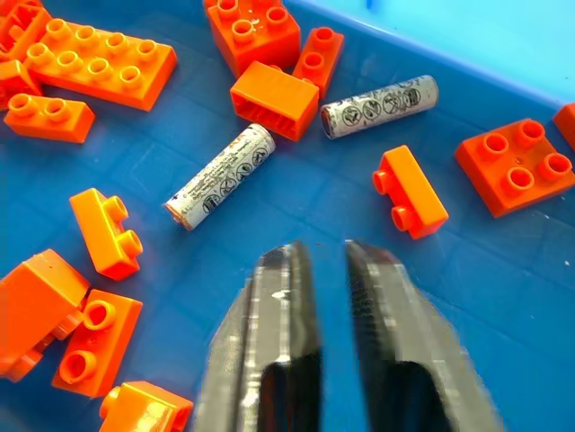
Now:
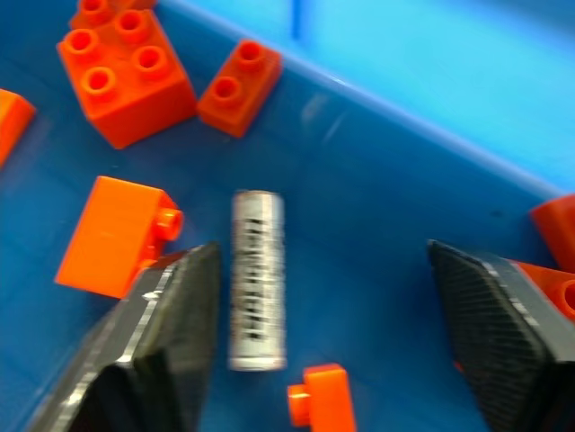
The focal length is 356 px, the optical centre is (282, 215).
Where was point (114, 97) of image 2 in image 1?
[250, 41]
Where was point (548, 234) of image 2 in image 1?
[568, 132]
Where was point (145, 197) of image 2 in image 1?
[280, 103]
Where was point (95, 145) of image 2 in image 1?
[225, 83]
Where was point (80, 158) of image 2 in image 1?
[215, 92]
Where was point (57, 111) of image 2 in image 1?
[194, 61]
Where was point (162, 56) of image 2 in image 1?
[285, 13]
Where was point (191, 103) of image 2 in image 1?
[298, 51]
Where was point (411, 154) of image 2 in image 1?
[461, 84]
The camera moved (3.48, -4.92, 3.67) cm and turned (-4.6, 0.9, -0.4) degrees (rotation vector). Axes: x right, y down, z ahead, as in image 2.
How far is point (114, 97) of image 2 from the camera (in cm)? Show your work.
Match in image 1: (250, 41)
Lens distortion: small
Corrected for the turn = (250, 41) rotated by (4.6, -0.9, 0.4) degrees = (244, 3)
Parallax in x = 244 - 114 = 130 px
Pixels from centre = 244 - 282 = -38 px
Depth = (focal length · move right - pixels from centre · move ahead) / parallax = (356 · 3.48 - (-38) · 3.67) / 130 = (1238.88 - (-139.46)) / 130 = 1378.34 / 130 = 10.6 cm
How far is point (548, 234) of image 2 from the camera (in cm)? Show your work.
Match in image 1: (568, 132)
Lens distortion: small
Corrected for the turn = (568, 132) rotated by (4.6, -0.9, 0.4) degrees = (566, 104)
Parallax in y = 104 - 234 = -130 px
Pixels from centre = 104 - 215 = -111 px
Depth = (focal length · move down - pixels from centre · move ahead) / parallax = (356 · (-4.92) - (-111) · 3.67) / (-130) = (-1751.52 - (-407.37)) / (-130) = -1344.15 / (-130) = 10.3 cm
